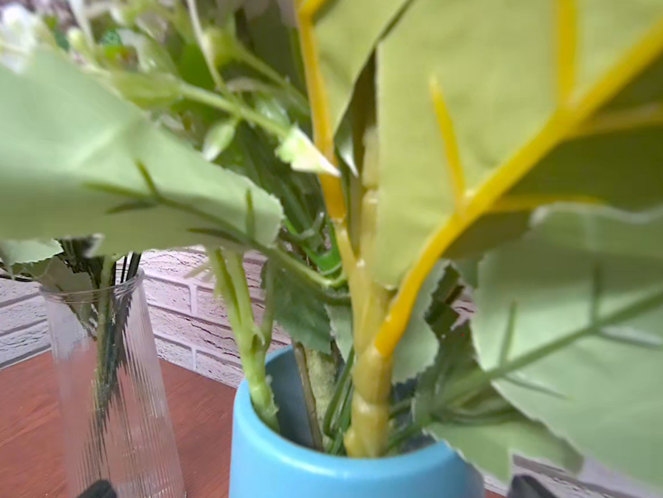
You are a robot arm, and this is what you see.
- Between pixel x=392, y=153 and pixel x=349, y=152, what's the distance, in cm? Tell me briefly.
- Just about 1.1 cm.
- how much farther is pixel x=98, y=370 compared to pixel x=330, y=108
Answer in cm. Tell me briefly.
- Something like 18.9 cm.
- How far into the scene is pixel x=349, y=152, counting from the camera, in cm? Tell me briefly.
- Roughly 7.4 cm from the viewpoint.
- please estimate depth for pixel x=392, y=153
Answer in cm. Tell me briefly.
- That's 6.5 cm.
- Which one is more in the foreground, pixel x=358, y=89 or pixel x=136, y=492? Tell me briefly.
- Looks like pixel x=358, y=89.
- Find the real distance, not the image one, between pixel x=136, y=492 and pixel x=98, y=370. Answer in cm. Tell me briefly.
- The distance is about 9.9 cm.
